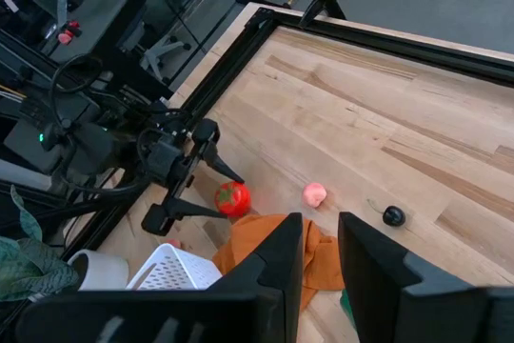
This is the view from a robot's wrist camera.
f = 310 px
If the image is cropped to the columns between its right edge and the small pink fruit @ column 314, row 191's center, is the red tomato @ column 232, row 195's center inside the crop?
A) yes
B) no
B

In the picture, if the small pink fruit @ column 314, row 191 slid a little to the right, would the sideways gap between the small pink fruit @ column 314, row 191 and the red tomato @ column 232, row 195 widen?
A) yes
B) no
A

